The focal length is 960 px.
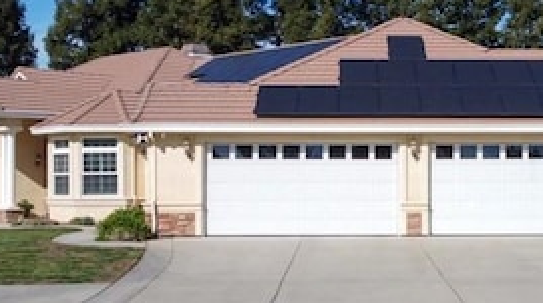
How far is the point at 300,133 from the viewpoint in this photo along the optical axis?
2293 cm

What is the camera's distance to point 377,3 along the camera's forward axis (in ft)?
137

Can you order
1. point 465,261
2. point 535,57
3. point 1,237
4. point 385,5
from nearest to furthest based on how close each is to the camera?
point 465,261 < point 1,237 < point 535,57 < point 385,5

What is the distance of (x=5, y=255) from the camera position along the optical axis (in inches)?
725

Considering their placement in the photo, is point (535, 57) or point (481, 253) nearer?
point (481, 253)

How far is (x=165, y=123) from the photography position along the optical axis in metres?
23.0

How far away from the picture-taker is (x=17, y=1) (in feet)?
152

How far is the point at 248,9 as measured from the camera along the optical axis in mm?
43374

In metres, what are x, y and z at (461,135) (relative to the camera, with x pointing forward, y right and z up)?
(22.79, 4.58, 0.40)

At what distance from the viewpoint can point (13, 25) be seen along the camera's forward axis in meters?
45.8

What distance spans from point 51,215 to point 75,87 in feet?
19.0

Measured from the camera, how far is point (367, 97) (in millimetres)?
23844

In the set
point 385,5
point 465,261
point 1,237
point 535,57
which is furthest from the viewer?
point 385,5

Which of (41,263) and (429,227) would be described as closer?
(41,263)

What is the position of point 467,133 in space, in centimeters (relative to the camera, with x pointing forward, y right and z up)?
(2266, 470, 44)

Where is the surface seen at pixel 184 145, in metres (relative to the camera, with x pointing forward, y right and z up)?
(23.37, -2.06, 0.13)

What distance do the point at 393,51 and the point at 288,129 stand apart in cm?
589

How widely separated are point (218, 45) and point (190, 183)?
19512mm

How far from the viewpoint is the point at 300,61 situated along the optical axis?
2663 centimetres

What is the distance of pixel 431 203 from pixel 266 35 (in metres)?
21.9

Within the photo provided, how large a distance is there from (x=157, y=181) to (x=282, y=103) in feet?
11.6

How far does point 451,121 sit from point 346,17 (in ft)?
67.3

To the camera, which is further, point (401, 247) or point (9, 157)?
point (9, 157)
